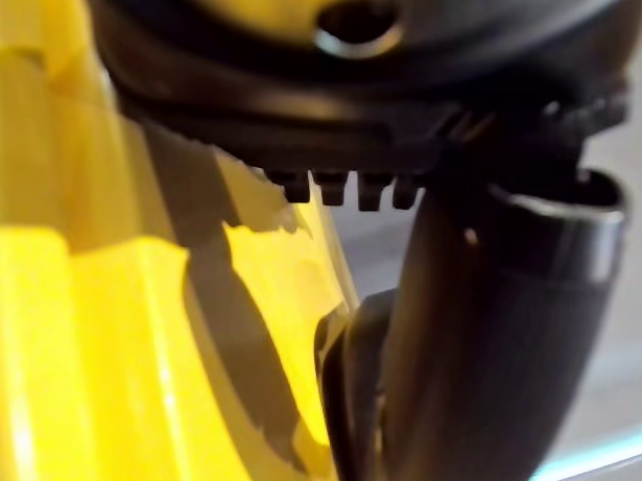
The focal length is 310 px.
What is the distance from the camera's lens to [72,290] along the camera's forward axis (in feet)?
0.196

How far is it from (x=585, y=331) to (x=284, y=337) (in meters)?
0.096

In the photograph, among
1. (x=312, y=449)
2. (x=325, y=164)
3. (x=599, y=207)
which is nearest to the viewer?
(x=599, y=207)

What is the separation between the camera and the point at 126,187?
0.074 m

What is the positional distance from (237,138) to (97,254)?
0.118 ft

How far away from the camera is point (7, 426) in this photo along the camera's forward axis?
46mm

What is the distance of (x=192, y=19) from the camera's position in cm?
4.4

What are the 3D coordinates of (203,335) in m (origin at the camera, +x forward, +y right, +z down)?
(0.075, -0.028, 0.023)

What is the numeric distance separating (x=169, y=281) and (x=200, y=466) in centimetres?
3.9

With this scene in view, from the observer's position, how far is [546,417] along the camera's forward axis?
47 millimetres

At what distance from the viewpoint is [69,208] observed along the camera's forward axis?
0.065 m

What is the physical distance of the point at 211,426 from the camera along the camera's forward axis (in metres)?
0.065

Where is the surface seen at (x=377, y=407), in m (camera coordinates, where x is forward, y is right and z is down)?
(0.084, 0.016, 0.046)

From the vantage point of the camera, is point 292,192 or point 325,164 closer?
point 325,164

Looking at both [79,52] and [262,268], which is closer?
[79,52]

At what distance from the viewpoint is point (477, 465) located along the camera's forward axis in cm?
5.3

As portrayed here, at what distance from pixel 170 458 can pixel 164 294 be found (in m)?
0.032

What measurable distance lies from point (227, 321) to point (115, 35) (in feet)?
0.216

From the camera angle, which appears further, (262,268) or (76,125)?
(262,268)

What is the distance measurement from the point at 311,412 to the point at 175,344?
6.5 cm

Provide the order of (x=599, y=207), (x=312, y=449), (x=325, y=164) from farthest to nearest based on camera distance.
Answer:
(x=312, y=449)
(x=325, y=164)
(x=599, y=207)

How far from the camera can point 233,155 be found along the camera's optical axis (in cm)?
6.9

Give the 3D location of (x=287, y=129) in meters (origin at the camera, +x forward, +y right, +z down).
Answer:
(0.057, -0.006, -0.019)
